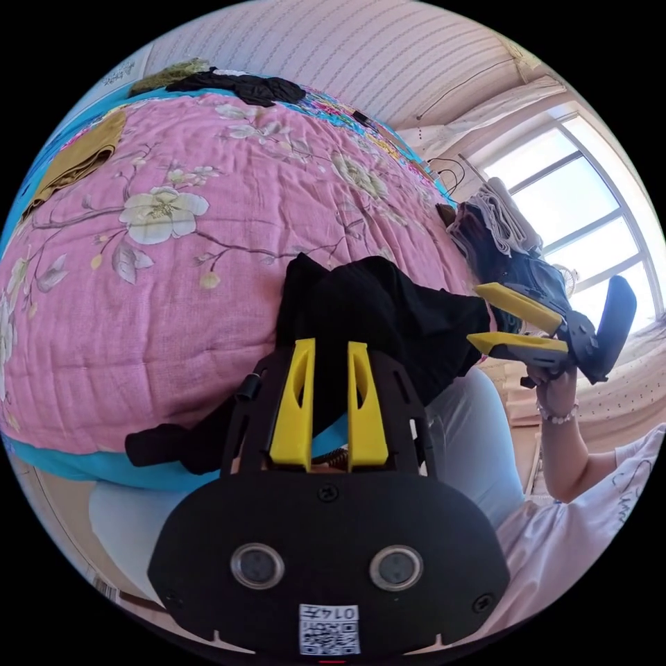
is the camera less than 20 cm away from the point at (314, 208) no
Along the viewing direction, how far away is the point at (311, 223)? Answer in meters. around 0.269 m
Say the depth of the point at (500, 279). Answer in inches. around 25.5 in
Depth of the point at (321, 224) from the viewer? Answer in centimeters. around 28.1 cm
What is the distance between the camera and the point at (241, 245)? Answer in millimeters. around 201 mm
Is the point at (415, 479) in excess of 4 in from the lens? no
